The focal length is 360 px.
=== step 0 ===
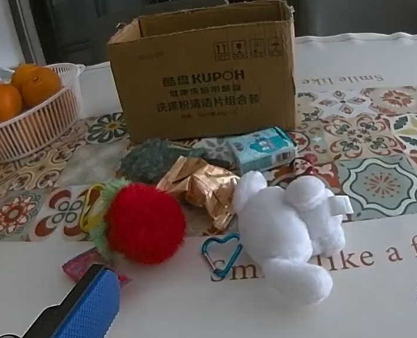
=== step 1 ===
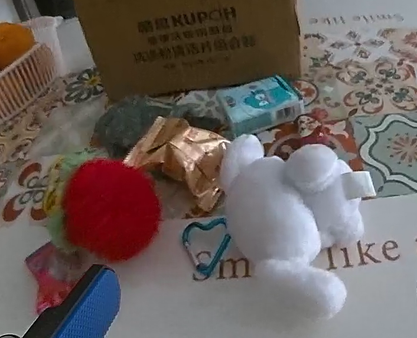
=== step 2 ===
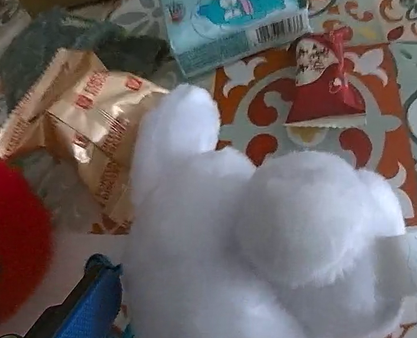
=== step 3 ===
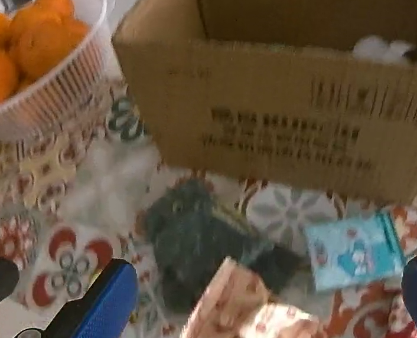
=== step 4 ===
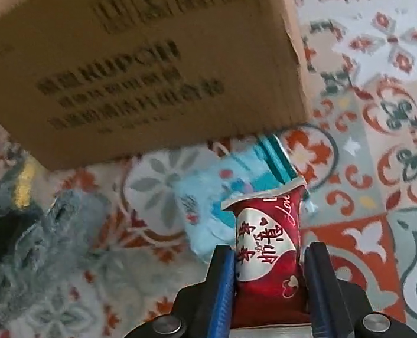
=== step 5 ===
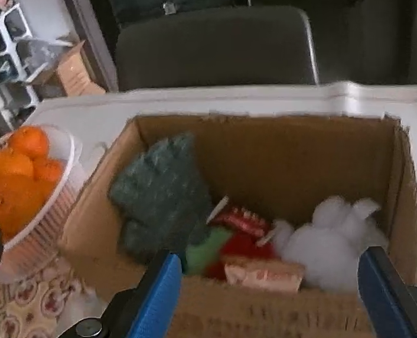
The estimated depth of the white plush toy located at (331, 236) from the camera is 27.7 cm.
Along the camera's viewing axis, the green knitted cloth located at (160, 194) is 30.9 cm out.
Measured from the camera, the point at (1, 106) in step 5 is 184.7 cm away.
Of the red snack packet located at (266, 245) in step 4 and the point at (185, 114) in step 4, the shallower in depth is the red snack packet located at (266, 245) in step 4.
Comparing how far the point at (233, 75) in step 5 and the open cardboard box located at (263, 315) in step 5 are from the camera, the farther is the point at (233, 75) in step 5.
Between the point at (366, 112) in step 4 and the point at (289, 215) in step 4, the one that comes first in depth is the point at (289, 215) in step 4.
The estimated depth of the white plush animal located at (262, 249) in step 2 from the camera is 8.4 cm.
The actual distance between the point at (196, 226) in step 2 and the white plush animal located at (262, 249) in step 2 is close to 2.2 cm.
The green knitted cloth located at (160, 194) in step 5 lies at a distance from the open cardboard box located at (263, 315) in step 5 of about 14.7 cm.
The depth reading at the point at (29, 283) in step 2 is 14.4 cm.
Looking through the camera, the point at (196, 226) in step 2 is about 9.8 cm away.
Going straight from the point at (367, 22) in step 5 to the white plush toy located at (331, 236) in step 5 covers 146.2 cm.
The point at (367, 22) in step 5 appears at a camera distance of 141.0 cm.
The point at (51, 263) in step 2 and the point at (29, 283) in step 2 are 2.5 cm apart.
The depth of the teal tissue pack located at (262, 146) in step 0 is 41.5 cm.
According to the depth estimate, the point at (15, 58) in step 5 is 160.2 cm from the camera.
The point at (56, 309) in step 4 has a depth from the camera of 24.2 cm.
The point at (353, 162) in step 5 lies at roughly 27.8 cm from the camera.
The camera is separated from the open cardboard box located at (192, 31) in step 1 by 35.5 cm.
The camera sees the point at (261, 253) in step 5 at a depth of 31.0 cm.
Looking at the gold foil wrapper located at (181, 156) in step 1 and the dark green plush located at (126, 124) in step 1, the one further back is the dark green plush.
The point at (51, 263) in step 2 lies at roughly 16.9 cm from the camera.
